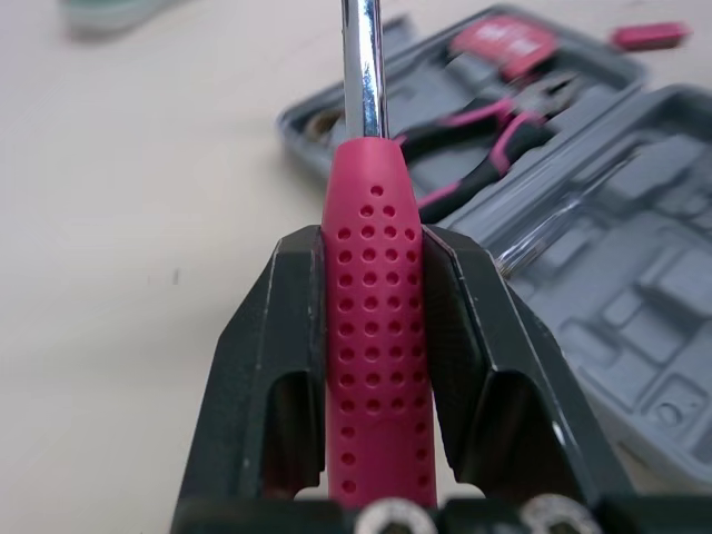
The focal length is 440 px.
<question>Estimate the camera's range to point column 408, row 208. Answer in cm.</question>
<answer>About 9 centimeters.</answer>
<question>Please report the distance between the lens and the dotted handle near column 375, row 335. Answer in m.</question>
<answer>About 0.08 meters.</answer>
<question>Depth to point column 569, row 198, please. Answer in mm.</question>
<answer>About 219 millimeters.</answer>
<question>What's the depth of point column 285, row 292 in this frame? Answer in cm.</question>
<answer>About 7 centimeters.</answer>
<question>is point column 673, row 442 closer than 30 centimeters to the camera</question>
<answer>Yes.</answer>
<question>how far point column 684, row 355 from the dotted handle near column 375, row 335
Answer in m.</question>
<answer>About 0.15 meters.</answer>
